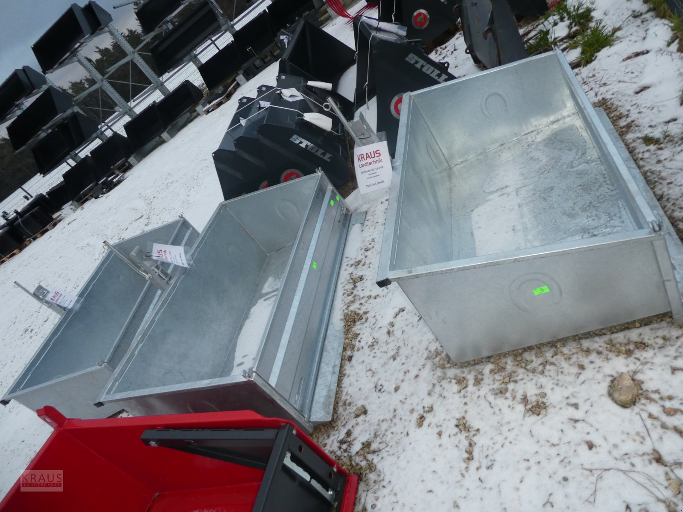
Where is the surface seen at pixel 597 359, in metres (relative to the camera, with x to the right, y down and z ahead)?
(1.01, 0.41, 1.56)

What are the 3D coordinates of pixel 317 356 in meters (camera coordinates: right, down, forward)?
(-0.14, 0.59, 2.34)

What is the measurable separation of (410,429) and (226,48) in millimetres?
8981

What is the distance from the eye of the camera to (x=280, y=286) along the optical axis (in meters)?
2.05

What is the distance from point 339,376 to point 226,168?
2.01m

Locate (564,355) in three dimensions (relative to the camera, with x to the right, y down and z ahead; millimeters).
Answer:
(922, 409, 1636)

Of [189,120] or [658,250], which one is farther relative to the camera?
[189,120]

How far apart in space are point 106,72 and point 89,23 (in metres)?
1.57

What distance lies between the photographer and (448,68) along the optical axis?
3785 millimetres

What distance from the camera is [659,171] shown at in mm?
1999

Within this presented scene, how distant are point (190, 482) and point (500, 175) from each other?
2438 millimetres

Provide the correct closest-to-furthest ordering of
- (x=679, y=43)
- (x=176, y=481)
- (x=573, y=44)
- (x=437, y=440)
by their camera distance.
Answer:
(x=437, y=440)
(x=176, y=481)
(x=679, y=43)
(x=573, y=44)

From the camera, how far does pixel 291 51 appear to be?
4.08 metres

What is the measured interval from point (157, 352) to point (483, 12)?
331 cm

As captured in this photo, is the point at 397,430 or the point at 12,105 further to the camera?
the point at 12,105

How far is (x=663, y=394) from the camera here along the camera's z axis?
1365mm

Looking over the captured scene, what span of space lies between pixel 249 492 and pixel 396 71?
9.46 ft

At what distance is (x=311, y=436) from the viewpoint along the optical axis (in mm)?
2090

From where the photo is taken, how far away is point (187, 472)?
6.46 ft

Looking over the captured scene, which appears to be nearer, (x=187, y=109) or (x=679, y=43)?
(x=679, y=43)

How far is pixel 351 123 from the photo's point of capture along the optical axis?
2.70 metres

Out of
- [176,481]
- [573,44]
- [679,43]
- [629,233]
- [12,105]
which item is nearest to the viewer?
[629,233]

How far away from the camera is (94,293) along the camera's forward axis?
3055mm
